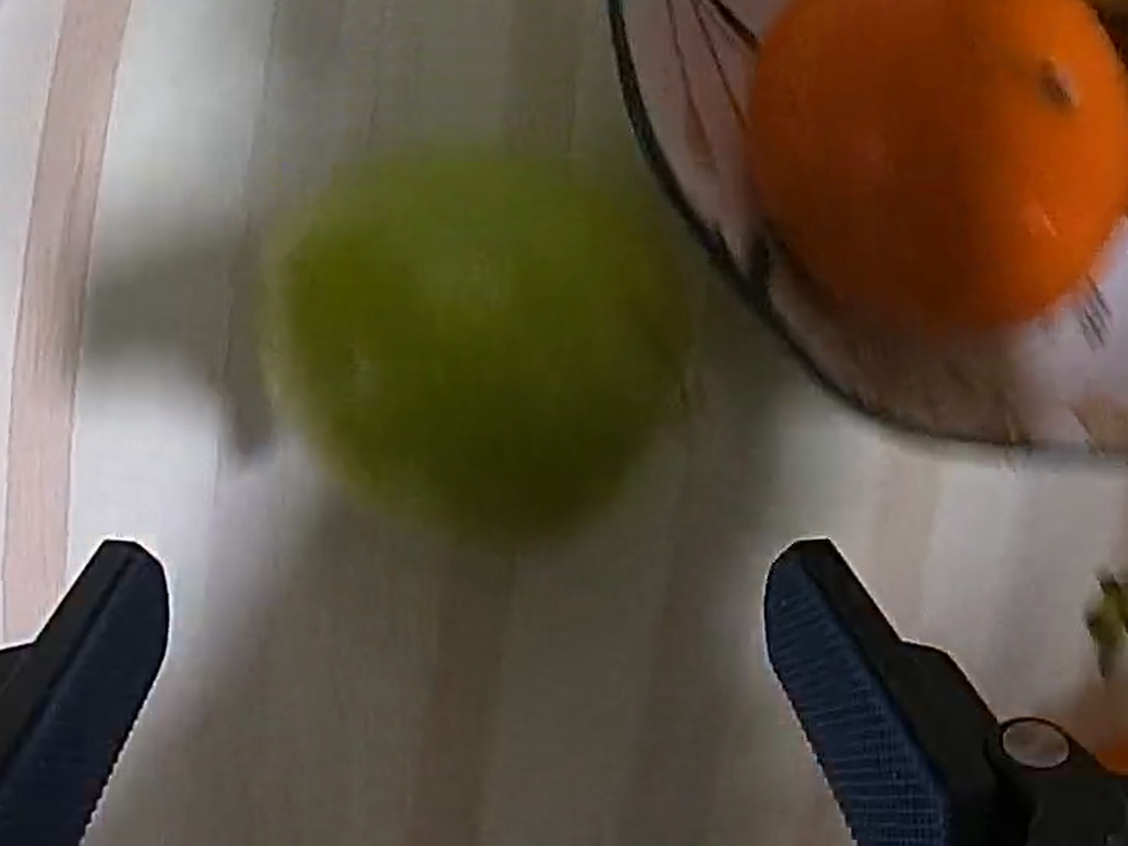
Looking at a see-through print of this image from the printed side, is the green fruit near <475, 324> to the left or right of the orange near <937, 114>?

left

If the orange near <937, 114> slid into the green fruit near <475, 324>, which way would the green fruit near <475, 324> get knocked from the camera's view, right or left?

left

